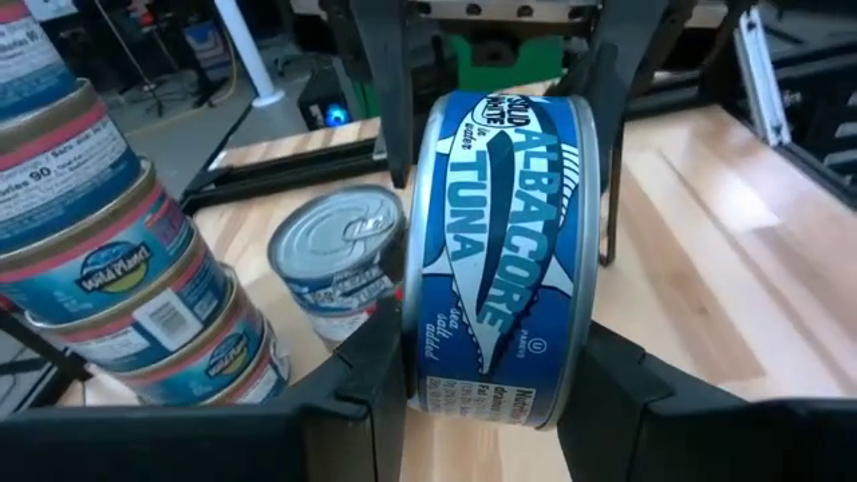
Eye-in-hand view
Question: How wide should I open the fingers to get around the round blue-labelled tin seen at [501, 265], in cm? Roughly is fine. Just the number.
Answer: 3

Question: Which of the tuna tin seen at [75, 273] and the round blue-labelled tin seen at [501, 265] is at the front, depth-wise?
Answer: round blue-labelled tin

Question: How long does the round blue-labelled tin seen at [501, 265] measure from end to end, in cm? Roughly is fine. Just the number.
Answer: 7

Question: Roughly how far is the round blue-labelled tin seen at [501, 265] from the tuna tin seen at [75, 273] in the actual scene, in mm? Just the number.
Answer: 188

